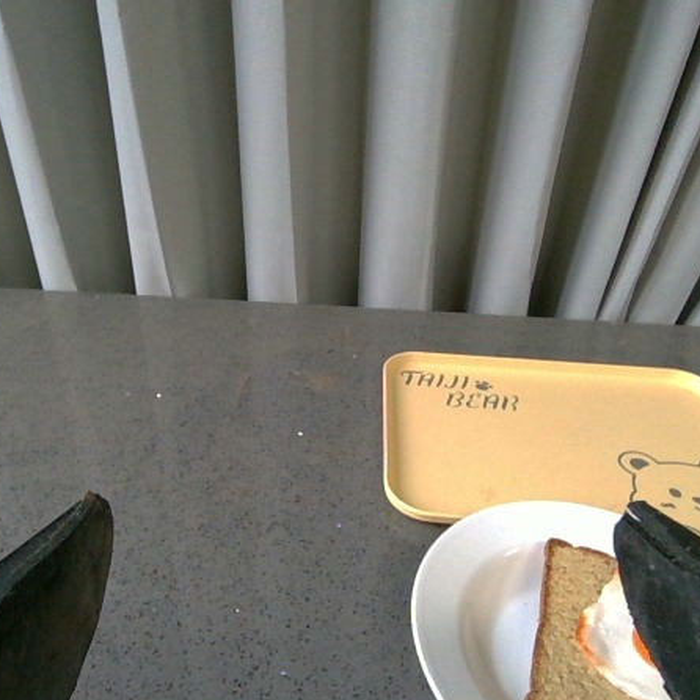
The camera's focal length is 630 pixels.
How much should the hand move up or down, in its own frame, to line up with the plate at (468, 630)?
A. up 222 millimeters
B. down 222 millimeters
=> B.
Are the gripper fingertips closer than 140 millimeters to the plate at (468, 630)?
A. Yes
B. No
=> B.
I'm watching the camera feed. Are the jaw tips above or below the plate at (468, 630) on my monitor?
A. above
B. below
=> A.
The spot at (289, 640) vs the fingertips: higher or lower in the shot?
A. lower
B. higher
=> A.
